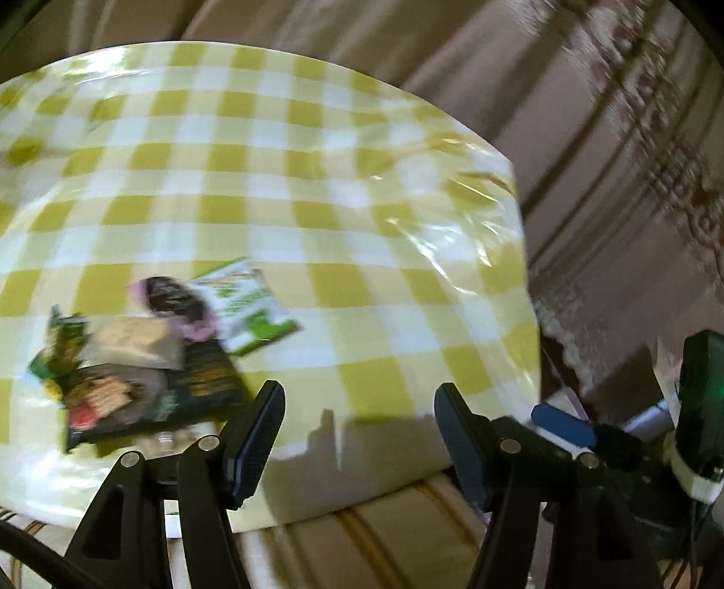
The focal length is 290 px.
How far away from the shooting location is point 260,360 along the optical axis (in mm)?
199

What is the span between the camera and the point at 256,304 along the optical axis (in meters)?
0.21

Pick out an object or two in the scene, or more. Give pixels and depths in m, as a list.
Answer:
- yellow-and-white checked tablecloth (316, 182): 0.387 m
- green-and-white packet (250, 310): 0.201 m

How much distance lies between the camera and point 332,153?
0.41 m

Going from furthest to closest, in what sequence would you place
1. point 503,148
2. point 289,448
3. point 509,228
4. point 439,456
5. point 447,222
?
1. point 503,148
2. point 447,222
3. point 509,228
4. point 439,456
5. point 289,448

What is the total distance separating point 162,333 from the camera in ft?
0.51

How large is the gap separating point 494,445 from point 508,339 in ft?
0.99

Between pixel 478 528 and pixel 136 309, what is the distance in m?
0.30

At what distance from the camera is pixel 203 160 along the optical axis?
1.043 feet

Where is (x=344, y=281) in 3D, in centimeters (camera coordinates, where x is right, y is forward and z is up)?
(-1.7, 28.8, 1.3)

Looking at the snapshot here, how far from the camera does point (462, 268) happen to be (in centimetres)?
35.5

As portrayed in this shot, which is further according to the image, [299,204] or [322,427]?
[299,204]

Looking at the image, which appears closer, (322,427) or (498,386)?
(322,427)

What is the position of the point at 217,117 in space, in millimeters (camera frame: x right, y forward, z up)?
(-211, 336, 265)

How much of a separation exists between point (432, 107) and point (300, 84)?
0.23 meters

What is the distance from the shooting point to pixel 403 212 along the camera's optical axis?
15.34 inches

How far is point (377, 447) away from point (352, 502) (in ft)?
0.15

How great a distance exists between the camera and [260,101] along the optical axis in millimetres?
369
